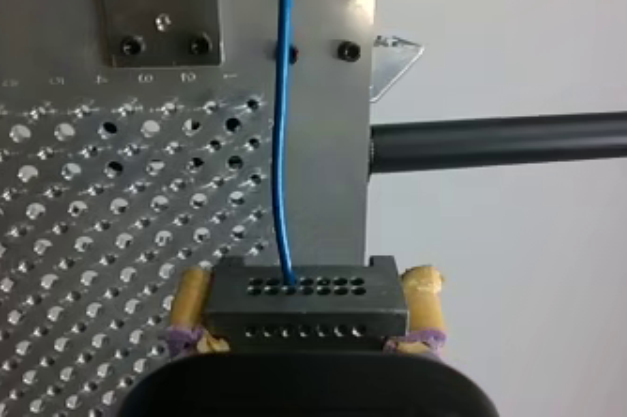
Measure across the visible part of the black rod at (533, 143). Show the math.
True span ≈ 2.8 cm
Opposite edges: (532, 117), (535, 162)
Span in the image = √((535 − 532)² + (162 − 117)²) = 45 px
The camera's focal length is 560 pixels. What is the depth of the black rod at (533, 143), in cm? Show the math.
Distance = focal length × true span / span in the image = 560 × 2.8 / 45 = 34.8 cm
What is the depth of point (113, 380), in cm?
32.8
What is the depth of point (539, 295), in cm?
39.2
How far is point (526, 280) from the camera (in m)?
0.39
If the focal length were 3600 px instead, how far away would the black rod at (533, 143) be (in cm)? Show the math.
Distance = focal length × true span / span in the image = 3600 × 2.8 / 45 = 224.0 cm
